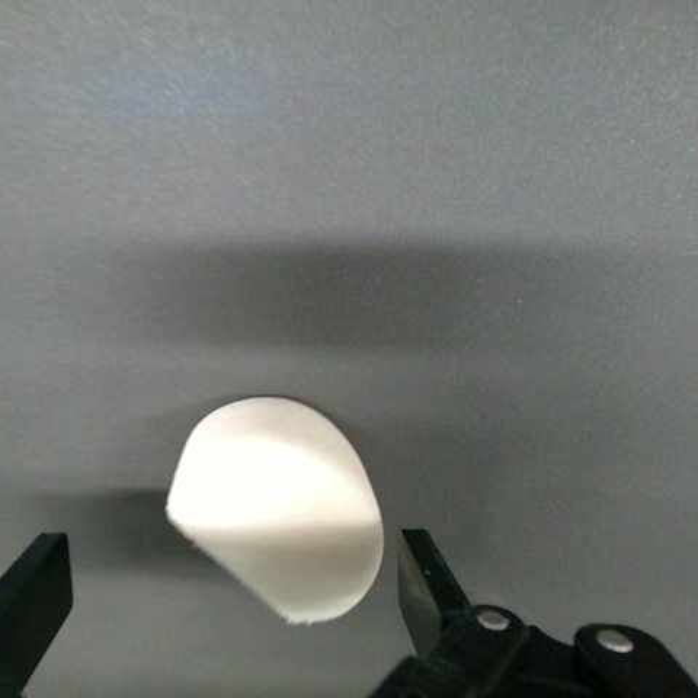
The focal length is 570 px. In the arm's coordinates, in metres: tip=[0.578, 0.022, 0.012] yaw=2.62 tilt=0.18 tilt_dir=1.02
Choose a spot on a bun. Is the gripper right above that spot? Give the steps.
Bun: pixel (277, 506)
Going straight down, the gripper lands at: (236, 568)
Offset right in the picture ≈ 0.012 m
Offset up in the picture ≈ 0.023 m
Picture right, in the arm's axes = (cos(yaw), sin(yaw)) = (cos(2.62), sin(2.62)) = (-0.867, 0.498)
Picture up, in the arm's axes = (-sin(yaw), cos(yaw)) = (-0.498, -0.867)
Move = offset right × picture right + offset up × picture up = 0.012 × (-0.867, 0.498) + 0.023 × (-0.498, -0.867) = (-0.022, -0.014) m
Target = tip + move = (0.578, 0.022) + (-0.022, -0.014) = (0.556, 0.008) m
Length of the move = √((-0.022)² + (-0.014)²) = 0.026 m
Lined up (within 0.02 m)? 0.026 ≥ 0.02, so no
